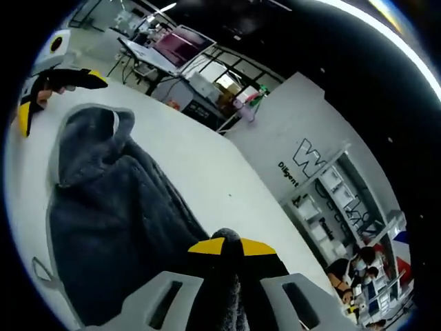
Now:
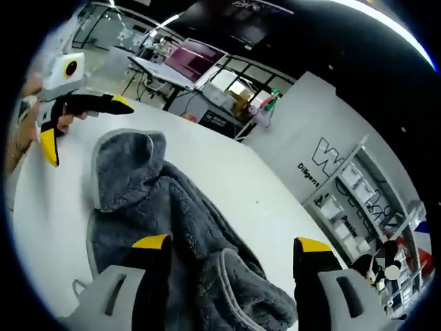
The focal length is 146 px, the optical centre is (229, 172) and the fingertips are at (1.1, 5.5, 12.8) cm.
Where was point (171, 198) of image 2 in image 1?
[131, 179]
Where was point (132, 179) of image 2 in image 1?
[92, 155]
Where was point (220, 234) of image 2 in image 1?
[182, 223]
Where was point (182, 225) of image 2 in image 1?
[140, 208]
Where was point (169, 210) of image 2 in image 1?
[126, 191]
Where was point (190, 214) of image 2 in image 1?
[149, 197]
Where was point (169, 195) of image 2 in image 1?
[128, 175]
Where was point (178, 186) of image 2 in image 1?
[139, 167]
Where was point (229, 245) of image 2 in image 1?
[190, 236]
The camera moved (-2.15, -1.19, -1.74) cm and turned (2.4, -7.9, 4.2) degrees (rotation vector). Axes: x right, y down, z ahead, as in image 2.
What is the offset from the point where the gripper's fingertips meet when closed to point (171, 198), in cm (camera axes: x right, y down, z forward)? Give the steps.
Same point in image 1: (131, 179)
Lens distortion: too large to triangulate
Estimated depth ≈ 17.9 cm
Right of the camera ≈ -7.5 cm
Down from the camera ≈ 3.4 cm
Offset = (right, down, depth) − fingertips = (-7.5, 3.4, 17.9) − (1.1, 5.5, 12.8) = (-8.6, -2.1, 5.1) cm
Between the fingers? no
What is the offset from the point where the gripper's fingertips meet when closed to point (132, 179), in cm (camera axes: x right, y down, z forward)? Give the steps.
Same point in image 1: (92, 155)
Lens distortion: too large to triangulate
Estimated depth ≈ 14.3 cm
Right of the camera ≈ -11.3 cm
Down from the camera ≈ 0.8 cm
Offset = (right, down, depth) − fingertips = (-11.3, 0.8, 14.3) − (1.1, 5.5, 12.8) = (-12.4, -4.7, 1.5) cm
Between the fingers? no
